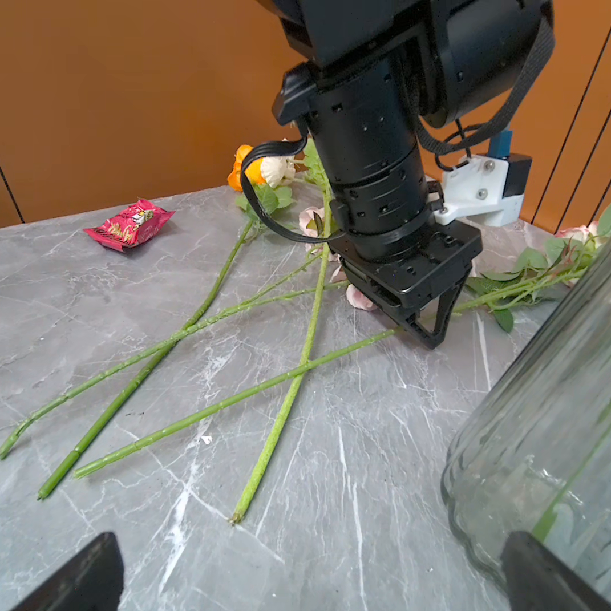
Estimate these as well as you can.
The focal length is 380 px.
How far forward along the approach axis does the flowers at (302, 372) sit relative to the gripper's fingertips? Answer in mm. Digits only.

186

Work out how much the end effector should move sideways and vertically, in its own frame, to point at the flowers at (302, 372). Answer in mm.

left: 4 and down: 70

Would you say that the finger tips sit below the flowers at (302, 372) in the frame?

yes

